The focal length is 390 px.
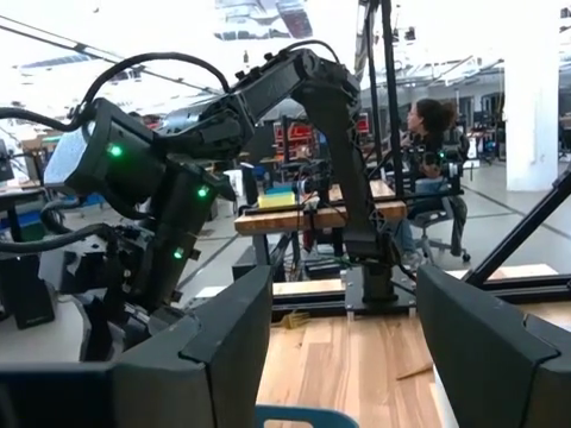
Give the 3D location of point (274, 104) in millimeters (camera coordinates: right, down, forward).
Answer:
(-12, -126, 445)

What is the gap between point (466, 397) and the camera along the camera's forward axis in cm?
7.7

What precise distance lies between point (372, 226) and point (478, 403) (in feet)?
1.879

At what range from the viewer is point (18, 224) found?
3810 mm

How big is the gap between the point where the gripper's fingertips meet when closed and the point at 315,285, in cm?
75.1

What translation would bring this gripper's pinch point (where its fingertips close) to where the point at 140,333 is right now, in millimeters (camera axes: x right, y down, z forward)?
(-133, 75, 206)

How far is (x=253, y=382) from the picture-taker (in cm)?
8.5

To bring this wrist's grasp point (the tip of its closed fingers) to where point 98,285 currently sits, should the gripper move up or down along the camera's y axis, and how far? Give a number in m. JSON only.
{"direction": "down", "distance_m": 0.036}

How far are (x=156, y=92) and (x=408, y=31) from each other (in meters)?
3.534

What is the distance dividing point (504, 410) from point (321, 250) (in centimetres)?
333.0

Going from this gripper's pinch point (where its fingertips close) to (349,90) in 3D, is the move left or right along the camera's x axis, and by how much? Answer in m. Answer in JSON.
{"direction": "right", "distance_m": 0.071}

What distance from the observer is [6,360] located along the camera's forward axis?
2601 mm

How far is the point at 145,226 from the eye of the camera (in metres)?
0.351

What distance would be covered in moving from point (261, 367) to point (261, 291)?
0.019m

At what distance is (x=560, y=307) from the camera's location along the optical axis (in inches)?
23.74

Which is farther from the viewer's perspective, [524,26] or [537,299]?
[524,26]

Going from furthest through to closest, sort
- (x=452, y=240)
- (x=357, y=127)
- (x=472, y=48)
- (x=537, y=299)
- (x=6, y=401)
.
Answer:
(x=472, y=48), (x=452, y=240), (x=537, y=299), (x=357, y=127), (x=6, y=401)

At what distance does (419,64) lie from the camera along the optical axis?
5.168 metres

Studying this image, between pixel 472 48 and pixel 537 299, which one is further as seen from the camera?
pixel 472 48

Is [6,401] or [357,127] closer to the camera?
[6,401]

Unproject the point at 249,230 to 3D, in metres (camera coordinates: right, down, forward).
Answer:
(-0.160, 0.073, 1.766)

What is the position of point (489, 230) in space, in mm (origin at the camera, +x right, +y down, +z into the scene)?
(2000, 157, 3621)

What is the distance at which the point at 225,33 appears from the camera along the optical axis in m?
5.082

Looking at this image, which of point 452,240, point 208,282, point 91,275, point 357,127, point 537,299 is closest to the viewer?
point 91,275

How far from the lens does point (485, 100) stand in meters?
5.242

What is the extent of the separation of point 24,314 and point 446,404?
3542mm

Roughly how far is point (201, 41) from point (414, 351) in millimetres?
5451
